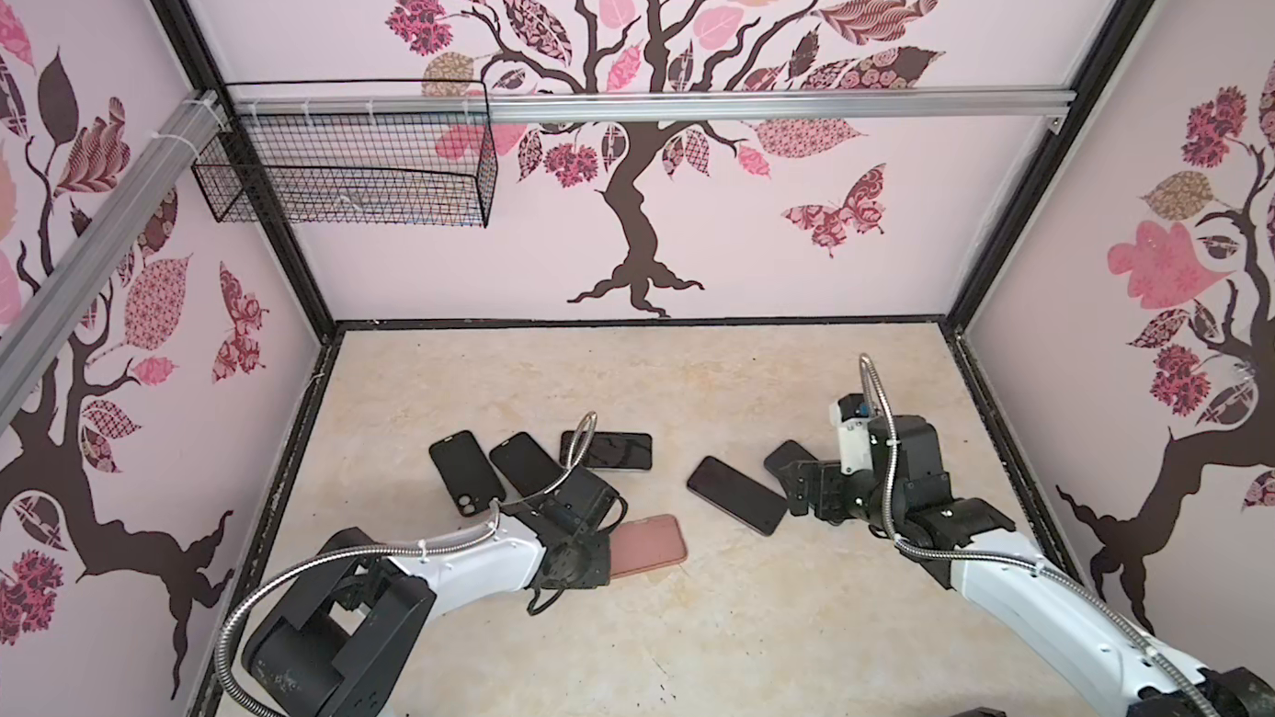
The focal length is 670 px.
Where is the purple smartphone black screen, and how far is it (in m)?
(741, 494), 1.017 m
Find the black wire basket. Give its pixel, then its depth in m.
(302, 152), 0.968 m
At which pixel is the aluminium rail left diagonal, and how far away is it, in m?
(93, 275), 0.674 m
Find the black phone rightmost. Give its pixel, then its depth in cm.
(788, 453), 105.3 cm
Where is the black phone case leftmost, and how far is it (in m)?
(461, 466), 1.035 m
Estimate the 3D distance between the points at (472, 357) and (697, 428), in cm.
41.7
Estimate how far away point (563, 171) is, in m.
1.051
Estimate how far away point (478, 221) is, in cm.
89.4
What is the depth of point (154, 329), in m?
0.820
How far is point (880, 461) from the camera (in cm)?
68.5
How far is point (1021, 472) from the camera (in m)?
1.089
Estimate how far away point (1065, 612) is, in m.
0.501
